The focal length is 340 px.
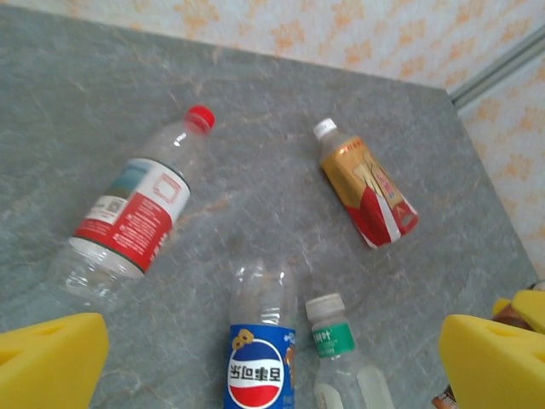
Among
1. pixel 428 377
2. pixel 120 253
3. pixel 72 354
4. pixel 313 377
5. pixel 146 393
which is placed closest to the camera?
pixel 72 354

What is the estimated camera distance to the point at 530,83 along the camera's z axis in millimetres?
663

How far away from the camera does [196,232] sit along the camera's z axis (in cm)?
35.7

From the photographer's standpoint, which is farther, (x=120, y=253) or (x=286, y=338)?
(x=286, y=338)

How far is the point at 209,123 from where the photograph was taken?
0.37 metres

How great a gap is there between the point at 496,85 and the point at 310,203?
572 millimetres

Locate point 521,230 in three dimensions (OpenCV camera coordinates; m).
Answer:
(0.522, 0.052, 0.683)

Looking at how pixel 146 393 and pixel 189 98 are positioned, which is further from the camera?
pixel 189 98

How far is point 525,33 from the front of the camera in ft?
2.07

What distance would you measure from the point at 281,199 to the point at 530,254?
577 mm

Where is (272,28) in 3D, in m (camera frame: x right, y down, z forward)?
(0.007, -0.259, 0.488)

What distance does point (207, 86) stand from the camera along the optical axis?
0.44 meters

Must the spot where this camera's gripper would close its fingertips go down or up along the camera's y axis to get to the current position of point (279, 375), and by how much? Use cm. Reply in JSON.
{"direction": "down", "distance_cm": 10.8}

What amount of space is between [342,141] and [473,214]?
338 millimetres

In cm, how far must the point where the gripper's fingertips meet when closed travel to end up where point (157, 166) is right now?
24.0

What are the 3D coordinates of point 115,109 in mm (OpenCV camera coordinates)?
(-170, -107, 371)

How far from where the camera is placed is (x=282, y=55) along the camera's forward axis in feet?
1.77

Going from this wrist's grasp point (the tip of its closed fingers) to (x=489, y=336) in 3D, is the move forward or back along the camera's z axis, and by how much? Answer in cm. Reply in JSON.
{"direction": "back", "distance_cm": 1.7}

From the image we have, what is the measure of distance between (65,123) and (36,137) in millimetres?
32

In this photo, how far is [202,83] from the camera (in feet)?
1.45

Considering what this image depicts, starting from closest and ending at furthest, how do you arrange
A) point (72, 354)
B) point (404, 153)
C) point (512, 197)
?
point (72, 354)
point (404, 153)
point (512, 197)

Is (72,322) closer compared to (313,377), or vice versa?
(72,322)

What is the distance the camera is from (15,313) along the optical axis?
263 mm

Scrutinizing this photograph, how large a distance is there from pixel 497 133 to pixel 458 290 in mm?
414

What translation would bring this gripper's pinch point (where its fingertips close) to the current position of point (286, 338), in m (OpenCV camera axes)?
(0.015, 0.084, 0.204)

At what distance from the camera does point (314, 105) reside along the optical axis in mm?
525

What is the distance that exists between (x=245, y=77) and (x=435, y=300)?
1.375 ft
